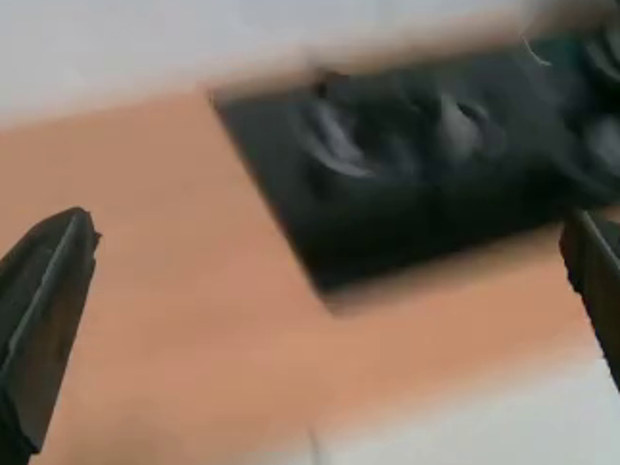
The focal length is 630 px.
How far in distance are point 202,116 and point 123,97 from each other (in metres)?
0.127

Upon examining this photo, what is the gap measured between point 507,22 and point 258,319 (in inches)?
24.91

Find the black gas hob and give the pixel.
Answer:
[521,148]

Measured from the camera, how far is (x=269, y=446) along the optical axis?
39.0cm

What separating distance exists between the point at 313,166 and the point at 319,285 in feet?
0.553

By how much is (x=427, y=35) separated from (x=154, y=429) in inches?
25.98

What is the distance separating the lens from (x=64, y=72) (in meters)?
0.792

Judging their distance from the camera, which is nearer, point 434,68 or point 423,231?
point 423,231

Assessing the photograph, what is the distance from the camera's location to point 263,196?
590 mm

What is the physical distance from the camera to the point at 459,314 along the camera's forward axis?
466 millimetres

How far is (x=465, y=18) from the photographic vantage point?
904 millimetres

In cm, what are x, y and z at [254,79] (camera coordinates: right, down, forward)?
(-7.1, -19.1, 79.1)

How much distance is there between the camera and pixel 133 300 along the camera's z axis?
49.1 centimetres

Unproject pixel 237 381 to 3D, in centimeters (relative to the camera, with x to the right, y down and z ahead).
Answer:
(-5.0, 10.1, 42.6)

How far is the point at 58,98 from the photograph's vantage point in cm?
78.9

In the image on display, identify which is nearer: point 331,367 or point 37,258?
point 37,258

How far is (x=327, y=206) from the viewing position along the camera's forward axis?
0.574 metres

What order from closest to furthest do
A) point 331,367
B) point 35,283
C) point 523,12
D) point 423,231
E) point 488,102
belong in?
point 35,283 → point 331,367 → point 423,231 → point 488,102 → point 523,12
